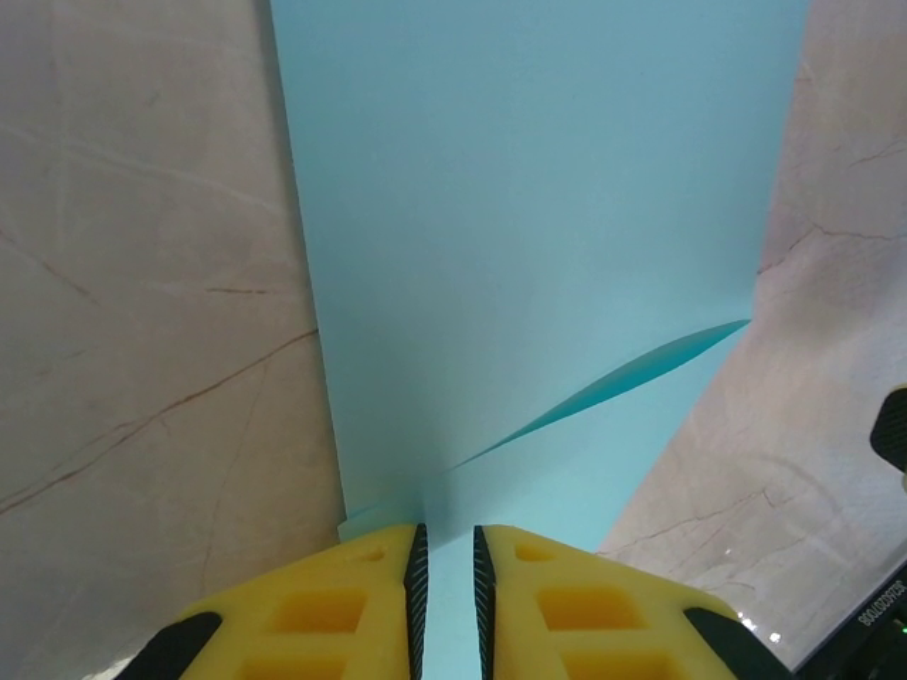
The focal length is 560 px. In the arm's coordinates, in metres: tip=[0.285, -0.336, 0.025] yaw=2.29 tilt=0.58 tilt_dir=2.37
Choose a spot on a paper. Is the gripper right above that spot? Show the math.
Paper: at (536, 177)
Where the gripper would land: (429, 529)
Gap right in the image ≈ 0.018 m
Gap up in the image ≈ 0.059 m
Image right, in the arm's axes = (cos(yaw), sin(yaw)) = (cos(2.29), sin(2.29)) = (-0.659, 0.752)
Image up, in the arm's axes = (-sin(yaw), cos(yaw)) = (-0.752, -0.659)
Move = gap right · image right + gap up · image up = 0.018 · (-0.659, 0.752) + 0.059 · (-0.752, -0.659) = (-0.056, -0.025) m
Goal = tip + move = (0.285, -0.336) + (-0.056, -0.025) = (0.229, -0.361) m
Length of the move = √((-0.056)² + (-0.025)²) = 0.061 m
Lined up (within 0.02 m)? 0.061 ≥ 0.02, so no
